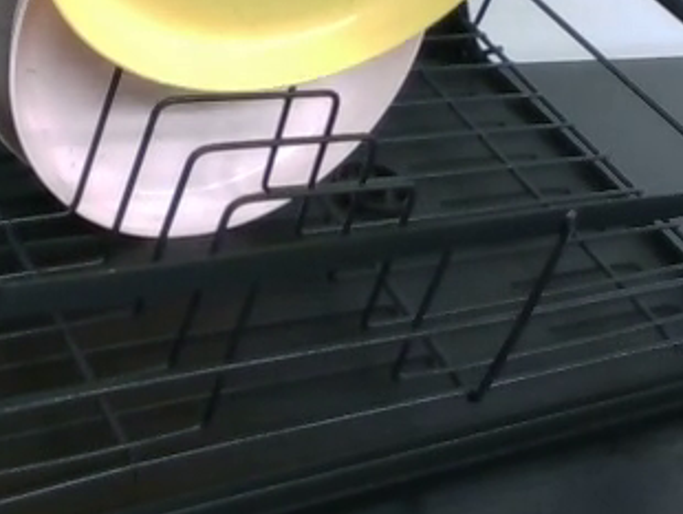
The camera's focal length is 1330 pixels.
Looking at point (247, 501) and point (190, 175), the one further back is point (190, 175).
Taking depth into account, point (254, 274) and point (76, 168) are 6.4 inches apart.
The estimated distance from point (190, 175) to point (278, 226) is 2.3 inches.
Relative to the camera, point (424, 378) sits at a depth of 22.2 inches.
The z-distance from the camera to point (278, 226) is 23.7 inches.
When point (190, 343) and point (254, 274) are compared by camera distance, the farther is point (190, 343).
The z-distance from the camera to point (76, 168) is 20.6 inches.
